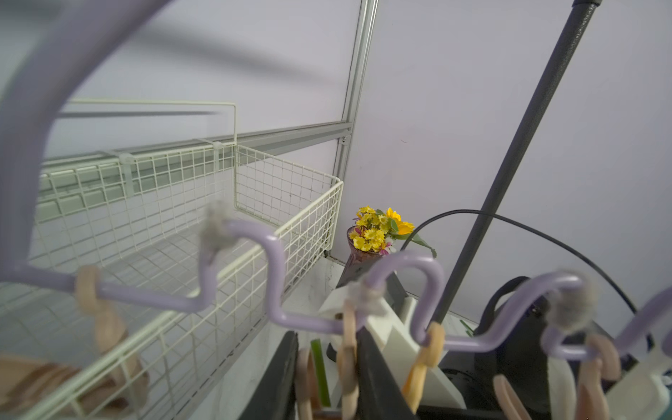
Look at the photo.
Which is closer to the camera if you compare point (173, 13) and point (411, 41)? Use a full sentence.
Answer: Out of point (173, 13) and point (411, 41), closest to the camera is point (173, 13).
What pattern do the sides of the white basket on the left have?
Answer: An open wire grid
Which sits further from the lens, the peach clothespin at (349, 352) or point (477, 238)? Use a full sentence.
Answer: Of the two, point (477, 238) and the peach clothespin at (349, 352), the farther is point (477, 238).
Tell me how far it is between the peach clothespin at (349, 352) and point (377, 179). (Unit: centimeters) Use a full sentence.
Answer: The distance from the peach clothespin at (349, 352) to point (377, 179) is 64.2 centimeters.
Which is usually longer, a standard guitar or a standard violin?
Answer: A standard guitar
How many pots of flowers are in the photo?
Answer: One
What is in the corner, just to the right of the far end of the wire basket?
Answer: It is a small pot of yellow flowers.
